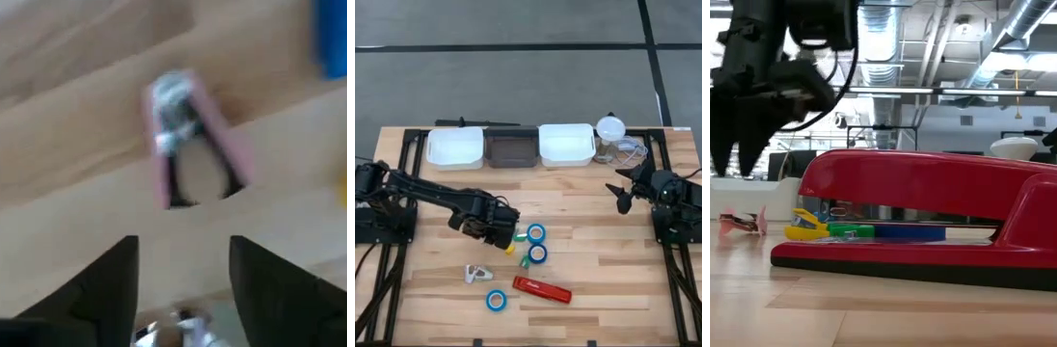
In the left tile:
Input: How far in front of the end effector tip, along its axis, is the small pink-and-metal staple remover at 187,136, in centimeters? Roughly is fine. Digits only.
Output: 4
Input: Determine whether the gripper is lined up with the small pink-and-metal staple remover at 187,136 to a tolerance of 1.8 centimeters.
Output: no
